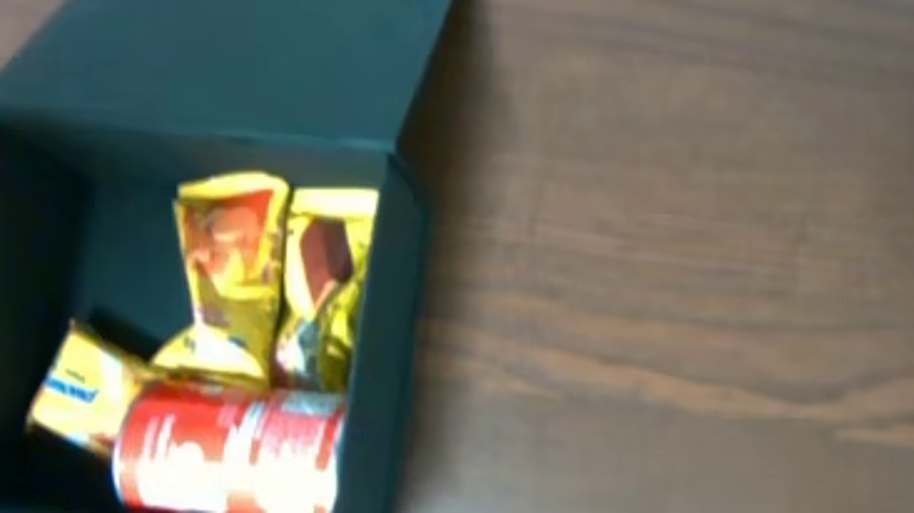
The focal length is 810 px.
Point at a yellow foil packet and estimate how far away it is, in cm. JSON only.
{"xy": [100, 377], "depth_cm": 40.6}
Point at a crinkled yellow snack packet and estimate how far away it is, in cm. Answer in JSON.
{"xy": [227, 205], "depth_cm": 40.4}
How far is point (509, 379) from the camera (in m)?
0.420
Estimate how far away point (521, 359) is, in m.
0.421
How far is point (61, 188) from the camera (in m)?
0.418
